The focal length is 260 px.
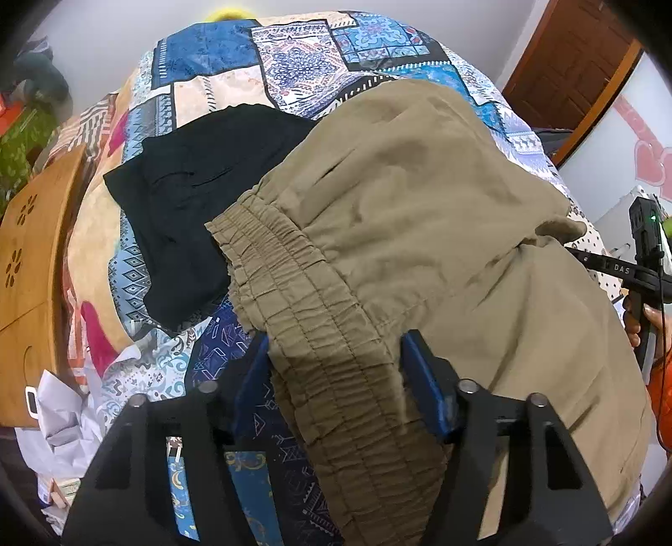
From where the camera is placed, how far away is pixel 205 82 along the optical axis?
1.015ft

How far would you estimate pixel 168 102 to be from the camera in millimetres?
276

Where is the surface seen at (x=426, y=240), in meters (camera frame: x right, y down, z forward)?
(0.045, -0.015, 0.124)

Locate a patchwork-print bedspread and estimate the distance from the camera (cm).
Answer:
[293, 63], 36.2 cm

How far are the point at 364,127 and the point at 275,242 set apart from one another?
0.120 meters

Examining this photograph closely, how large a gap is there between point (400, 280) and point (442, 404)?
0.209 feet

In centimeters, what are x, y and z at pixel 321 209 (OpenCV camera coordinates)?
(-1.0, -3.8, 15.7)

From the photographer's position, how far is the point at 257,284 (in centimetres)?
14.2

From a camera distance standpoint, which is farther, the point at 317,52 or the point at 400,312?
the point at 317,52

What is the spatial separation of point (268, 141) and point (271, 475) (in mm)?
319

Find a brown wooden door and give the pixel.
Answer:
(576, 58)

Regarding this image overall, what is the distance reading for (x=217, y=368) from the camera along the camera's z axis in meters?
0.153

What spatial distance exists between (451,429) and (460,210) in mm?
119

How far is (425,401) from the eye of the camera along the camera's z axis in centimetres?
7.7

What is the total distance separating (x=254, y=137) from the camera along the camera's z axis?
28.0 cm

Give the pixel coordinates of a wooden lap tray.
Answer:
(30,269)

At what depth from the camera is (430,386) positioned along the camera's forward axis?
75mm

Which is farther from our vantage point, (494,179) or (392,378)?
(494,179)

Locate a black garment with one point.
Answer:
[189, 201]

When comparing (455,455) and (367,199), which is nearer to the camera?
(455,455)

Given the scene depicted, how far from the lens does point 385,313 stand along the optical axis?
0.113 m
